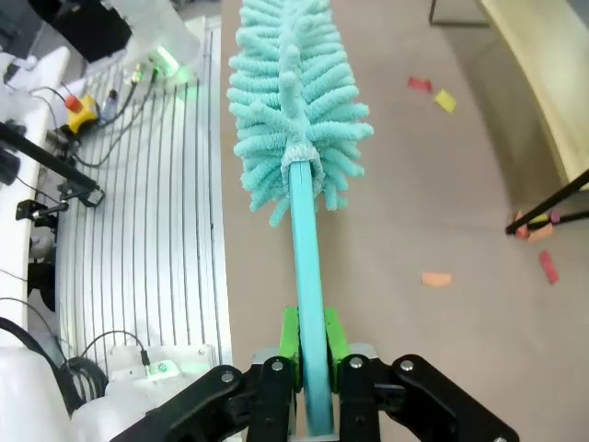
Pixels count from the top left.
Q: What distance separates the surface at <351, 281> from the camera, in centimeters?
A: Somewhere near 41.4 cm.
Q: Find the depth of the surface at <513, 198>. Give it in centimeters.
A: 37.2 cm from the camera.
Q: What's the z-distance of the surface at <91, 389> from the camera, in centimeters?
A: The surface at <91, 389> sits about 60.9 cm away.
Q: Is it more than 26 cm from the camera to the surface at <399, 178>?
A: yes
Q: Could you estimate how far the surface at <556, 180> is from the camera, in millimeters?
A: Maybe 356 mm.
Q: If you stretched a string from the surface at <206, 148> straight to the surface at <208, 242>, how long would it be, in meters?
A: 0.199 m
